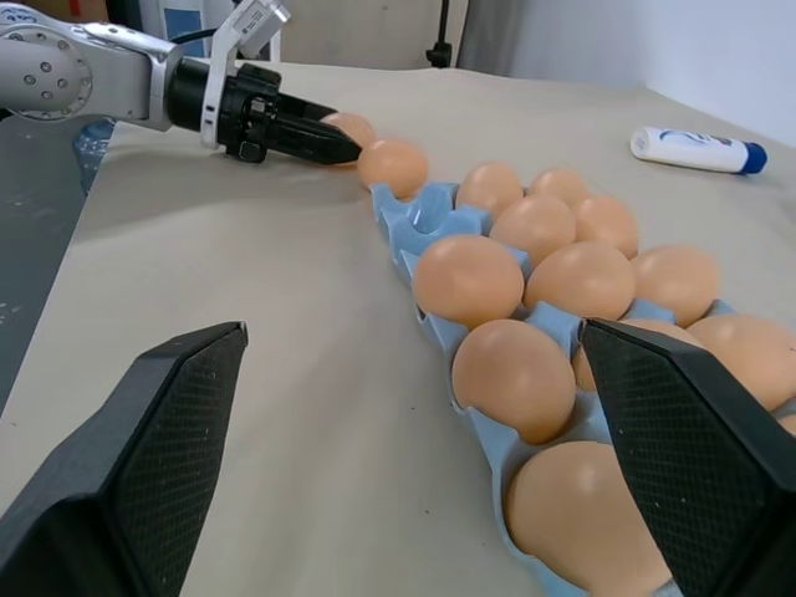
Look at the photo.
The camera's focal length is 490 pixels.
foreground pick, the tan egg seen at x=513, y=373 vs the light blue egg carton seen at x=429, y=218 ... tan egg
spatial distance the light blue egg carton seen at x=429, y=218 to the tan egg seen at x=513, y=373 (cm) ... 15.3
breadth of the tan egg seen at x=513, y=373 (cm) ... 4.3
